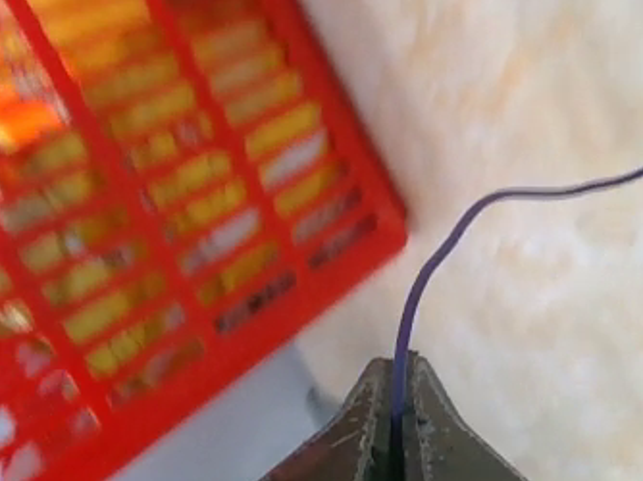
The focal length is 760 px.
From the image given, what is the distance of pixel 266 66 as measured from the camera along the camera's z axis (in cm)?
35.0

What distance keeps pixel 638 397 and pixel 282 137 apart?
0.619ft

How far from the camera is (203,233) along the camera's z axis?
1.072 feet

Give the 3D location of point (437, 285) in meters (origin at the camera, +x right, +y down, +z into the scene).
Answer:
(0.060, 0.023, 0.382)

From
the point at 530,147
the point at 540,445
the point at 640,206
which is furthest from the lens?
the point at 540,445

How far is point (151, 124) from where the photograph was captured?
0.324m

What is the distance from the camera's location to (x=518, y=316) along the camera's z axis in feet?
1.068

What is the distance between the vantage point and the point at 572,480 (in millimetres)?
358

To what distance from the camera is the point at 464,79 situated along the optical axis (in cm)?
27.6

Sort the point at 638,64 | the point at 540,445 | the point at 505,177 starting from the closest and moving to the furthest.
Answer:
the point at 638,64
the point at 505,177
the point at 540,445

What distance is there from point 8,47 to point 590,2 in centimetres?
21.8

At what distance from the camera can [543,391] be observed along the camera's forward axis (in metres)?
0.340

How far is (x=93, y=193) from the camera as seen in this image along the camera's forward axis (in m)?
0.310

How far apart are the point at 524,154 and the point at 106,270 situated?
6.60 inches

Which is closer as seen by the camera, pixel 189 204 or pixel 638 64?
pixel 638 64

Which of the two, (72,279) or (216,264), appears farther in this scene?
(216,264)

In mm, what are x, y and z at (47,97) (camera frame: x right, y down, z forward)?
(-105, -55, 308)

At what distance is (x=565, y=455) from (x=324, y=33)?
23.1 centimetres

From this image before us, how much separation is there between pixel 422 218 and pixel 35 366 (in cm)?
17.8

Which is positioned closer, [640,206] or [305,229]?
[640,206]

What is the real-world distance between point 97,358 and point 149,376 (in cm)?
2.1

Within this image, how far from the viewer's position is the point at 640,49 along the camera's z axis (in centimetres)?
19.7

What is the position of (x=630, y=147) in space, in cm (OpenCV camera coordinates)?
(9.3, -2.8, 21.8)
